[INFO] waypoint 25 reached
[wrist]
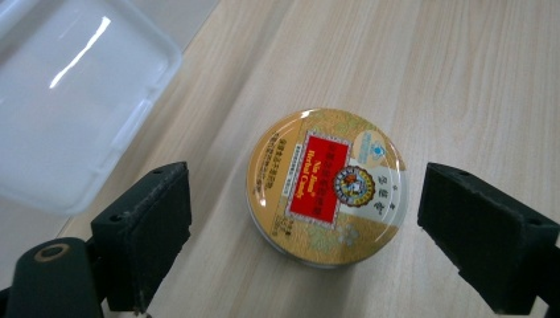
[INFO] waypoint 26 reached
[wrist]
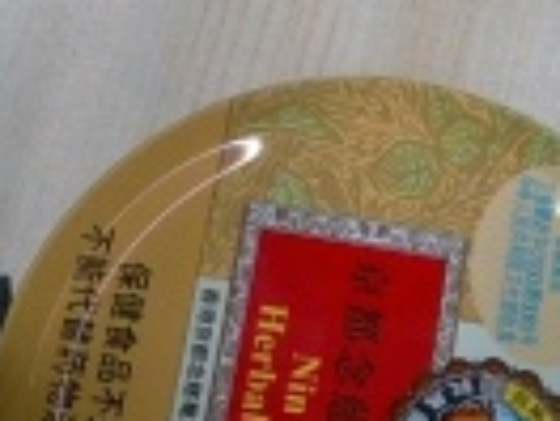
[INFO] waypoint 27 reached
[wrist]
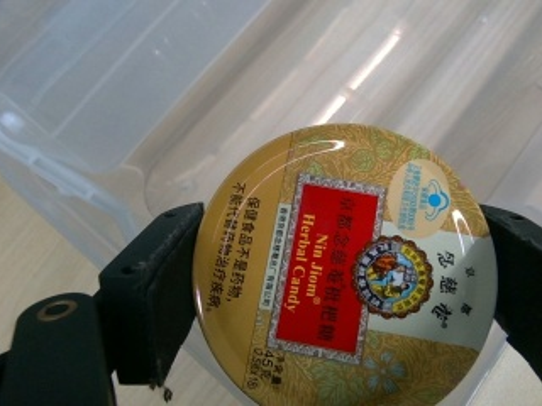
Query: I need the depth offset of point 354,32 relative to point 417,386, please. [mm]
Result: 168
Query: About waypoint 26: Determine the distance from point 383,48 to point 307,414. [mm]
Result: 62
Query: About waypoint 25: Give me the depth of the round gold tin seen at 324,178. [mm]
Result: 123
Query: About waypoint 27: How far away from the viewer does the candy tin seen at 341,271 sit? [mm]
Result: 78
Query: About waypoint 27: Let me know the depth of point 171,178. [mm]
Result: 237
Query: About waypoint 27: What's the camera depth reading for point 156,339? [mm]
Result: 71
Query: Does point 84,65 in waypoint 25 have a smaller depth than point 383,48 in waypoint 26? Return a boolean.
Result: true
